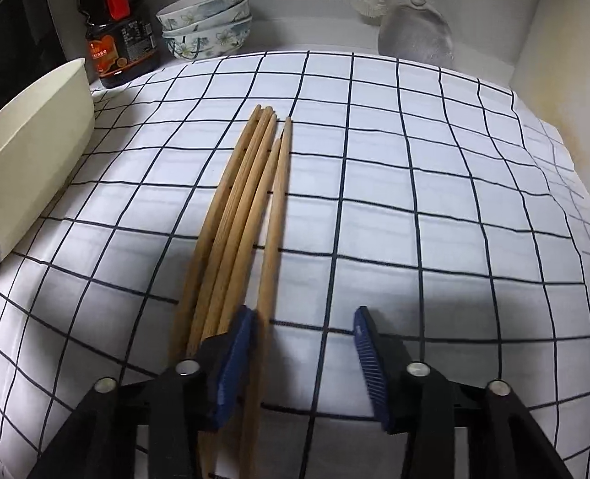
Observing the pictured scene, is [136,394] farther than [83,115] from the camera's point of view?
No

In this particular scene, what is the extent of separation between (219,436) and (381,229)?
0.134 m

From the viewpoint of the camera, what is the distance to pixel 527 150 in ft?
0.671

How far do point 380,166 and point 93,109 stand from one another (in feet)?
0.929

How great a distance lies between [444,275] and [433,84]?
8.43 inches

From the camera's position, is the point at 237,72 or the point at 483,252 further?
the point at 237,72

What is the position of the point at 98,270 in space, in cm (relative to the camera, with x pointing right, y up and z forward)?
(-12.2, -1.8, 14.3)

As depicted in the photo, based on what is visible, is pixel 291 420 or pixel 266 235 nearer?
pixel 291 420

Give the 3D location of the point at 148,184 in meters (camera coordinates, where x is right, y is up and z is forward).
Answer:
(-0.105, 0.041, 0.181)

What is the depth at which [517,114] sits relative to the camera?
21.6 centimetres

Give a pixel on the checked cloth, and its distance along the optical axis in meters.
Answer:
(438,213), 0.159 meters

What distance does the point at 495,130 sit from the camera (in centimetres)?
21.4

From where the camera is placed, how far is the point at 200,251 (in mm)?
144

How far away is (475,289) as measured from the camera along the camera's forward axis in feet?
0.428

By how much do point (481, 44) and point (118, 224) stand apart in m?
0.507

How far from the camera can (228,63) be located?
0.847 feet

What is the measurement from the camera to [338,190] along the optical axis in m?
0.170

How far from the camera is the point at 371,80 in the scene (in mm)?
240
